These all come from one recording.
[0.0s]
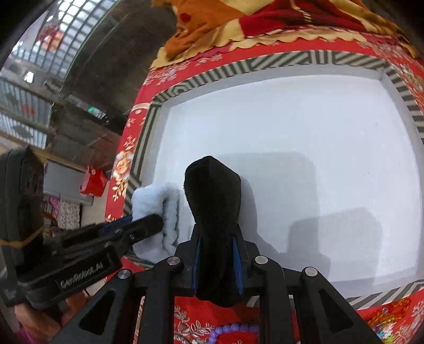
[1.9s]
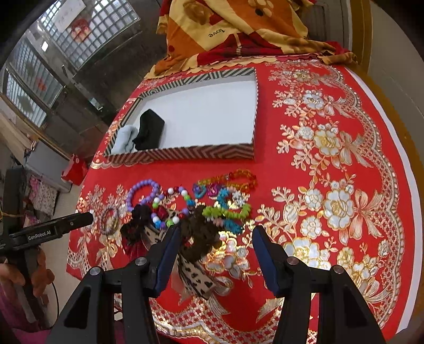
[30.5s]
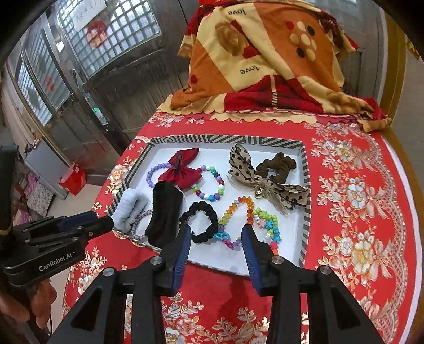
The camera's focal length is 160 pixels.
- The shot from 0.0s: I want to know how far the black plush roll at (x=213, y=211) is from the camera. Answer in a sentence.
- The black plush roll at (x=213, y=211) lies at roughly 104 millimeters from the camera.
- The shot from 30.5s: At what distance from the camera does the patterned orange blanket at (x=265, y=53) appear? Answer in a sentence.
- The camera is separated from the patterned orange blanket at (x=265, y=53) by 337 millimeters.
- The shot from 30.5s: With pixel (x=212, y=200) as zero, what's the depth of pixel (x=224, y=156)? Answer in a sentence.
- Along the viewing axis, pixel (x=224, y=156) lies beyond pixel (x=212, y=200) by 54 millimeters.
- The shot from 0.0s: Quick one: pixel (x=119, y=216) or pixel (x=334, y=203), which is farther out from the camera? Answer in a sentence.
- Between pixel (x=334, y=203) and pixel (x=119, y=216), the one lying at greater depth is pixel (x=119, y=216).
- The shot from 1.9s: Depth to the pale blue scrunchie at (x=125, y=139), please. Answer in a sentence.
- The camera is separated from the pale blue scrunchie at (x=125, y=139) by 306 millimeters.
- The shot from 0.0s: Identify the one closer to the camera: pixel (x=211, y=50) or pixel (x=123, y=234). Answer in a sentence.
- Of pixel (x=211, y=50) and pixel (x=123, y=234), the camera is closer to pixel (x=123, y=234).
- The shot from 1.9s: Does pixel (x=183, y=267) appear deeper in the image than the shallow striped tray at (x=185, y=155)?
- no
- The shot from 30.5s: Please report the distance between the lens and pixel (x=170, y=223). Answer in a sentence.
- Pixel (x=170, y=223) lies at roughly 225 millimeters from the camera.
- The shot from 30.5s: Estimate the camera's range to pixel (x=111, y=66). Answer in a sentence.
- In camera coordinates, pixel (x=111, y=66) has a depth of 570 millimeters.
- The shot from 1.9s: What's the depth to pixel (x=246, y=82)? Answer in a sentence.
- The depth of pixel (x=246, y=82) is 309 millimeters.
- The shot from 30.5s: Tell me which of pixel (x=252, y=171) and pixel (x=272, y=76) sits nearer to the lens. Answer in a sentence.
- Between pixel (x=252, y=171) and pixel (x=272, y=76), the lens is nearest to pixel (x=252, y=171).
